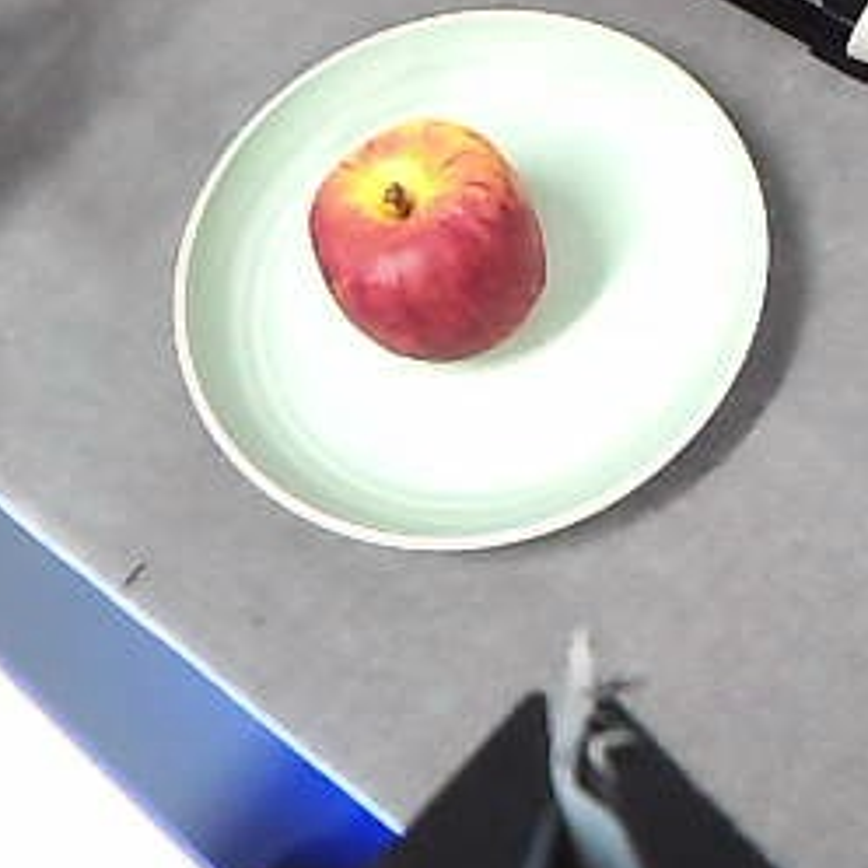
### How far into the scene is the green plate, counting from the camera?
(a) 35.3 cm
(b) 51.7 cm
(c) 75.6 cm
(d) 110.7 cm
(b) 51.7 cm

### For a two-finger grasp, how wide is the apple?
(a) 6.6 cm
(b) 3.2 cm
(a) 6.6 cm

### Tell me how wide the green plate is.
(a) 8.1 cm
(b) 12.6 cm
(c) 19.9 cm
(c) 19.9 cm

